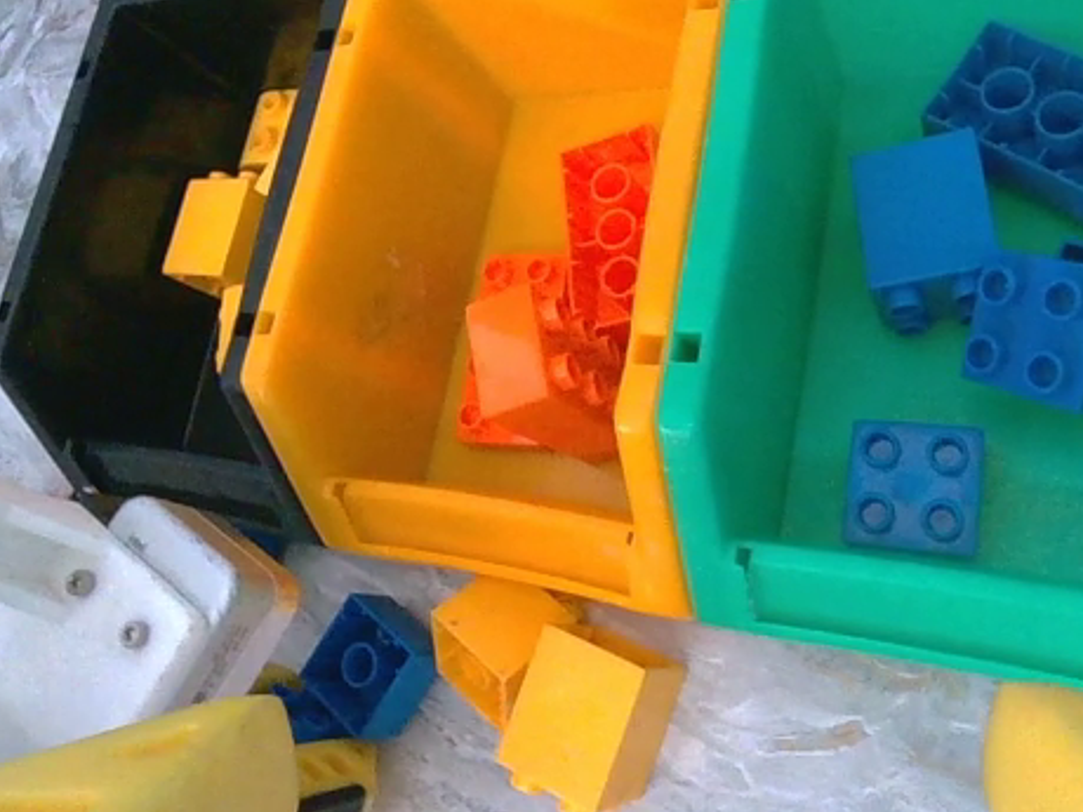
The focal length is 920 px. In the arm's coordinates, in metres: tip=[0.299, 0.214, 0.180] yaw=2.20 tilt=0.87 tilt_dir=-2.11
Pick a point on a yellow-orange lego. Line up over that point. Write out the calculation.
Yellow-orange lego: at (582, 740)
Spot straight below the gripper: (904, 715)
Offset right in the image ≈ -0.075 m
Offset up in the image ≈ -0.005 m
Image right, in the arm's axes = (cos(yaw), sin(yaw)) = (cos(2.20), sin(2.20)) = (-0.589, 0.808)
Image up, in the arm's axes = (-sin(yaw), cos(yaw)) = (-0.808, -0.589)
Move = offset right × image right + offset up × image up = -0.075 × (-0.589, 0.808) + (-0.005) × (-0.808, -0.589) = (0.048, -0.058) m
Target = tip + move = (0.299, 0.214) + (0.048, -0.058) = (0.347, 0.156) m
Length of the move = √(0.048² + (-0.058)²) = 0.075 m
Lined up already (within 0.02 m)? 0.075 ≥ 0.02, so no
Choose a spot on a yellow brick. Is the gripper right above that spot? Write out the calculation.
Yellow brick: at (210, 250)
Spot straight below the gripper: (904, 715)
Offset right in the image ≈ -0.220 m
Offset up in the image ≈ 0.163 m
Image right, in the arm's axes = (cos(yaw), sin(yaw)) = (cos(2.20), sin(2.20)) = (-0.589, 0.808)
Image up, in the arm's axes = (-sin(yaw), cos(yaw)) = (-0.808, -0.589)
Move = offset right × image right + offset up × image up = -0.220 × (-0.589, 0.808) + 0.163 × (-0.808, -0.589) = (-0.002, -0.274) m
Target = tip + move = (0.299, 0.214) + (-0.002, -0.274) = (0.297, -0.060) m
Length of the move = √((-0.002)² + (-0.274)²) = 0.274 m
Lined up (within 0.02 m)? 0.274 ≥ 0.02, so no
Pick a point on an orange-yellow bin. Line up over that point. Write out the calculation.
Orange-yellow bin: at (502, 43)
Spot straight below the gripper: (904, 715)
Offset right in the image ≈ -0.096 m
Offset up in the image ≈ 0.207 m
Image right, in the arm's axes = (cos(yaw), sin(yaw)) = (cos(2.20), sin(2.20)) = (-0.589, 0.808)
Image up, in the arm's axes = (-sin(yaw), cos(yaw)) = (-0.808, -0.589)
Move = offset right × image right + offset up × image up = -0.096 × (-0.589, 0.808) + 0.207 × (-0.808, -0.589) = (-0.111, -0.199) m
Target = tip + move = (0.299, 0.214) + (-0.111, -0.199) = (0.188, 0.015) m
Length of the move = √((-0.111)² + (-0.199)²) = 0.228 m
Lined up already (within 0.02 m)? 0.228 ≥ 0.02, so no
